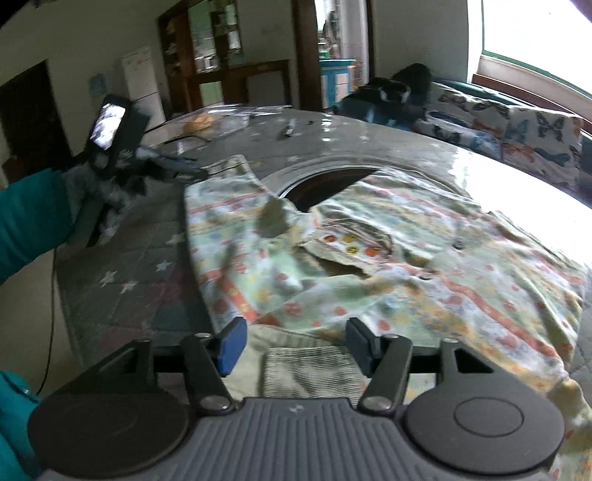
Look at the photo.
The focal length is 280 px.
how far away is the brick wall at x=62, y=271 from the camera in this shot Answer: The camera can't see the brick wall from here.
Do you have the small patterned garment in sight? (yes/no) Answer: yes
